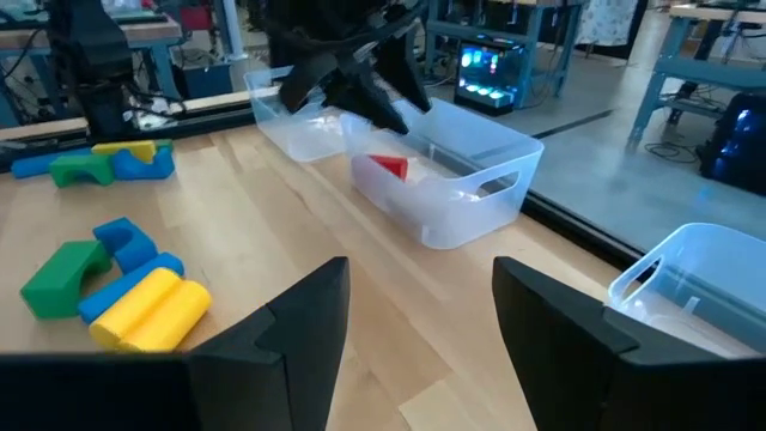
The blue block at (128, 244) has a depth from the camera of 34 cm.
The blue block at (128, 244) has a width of 3 cm.
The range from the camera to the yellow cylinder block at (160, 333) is 26 cm.
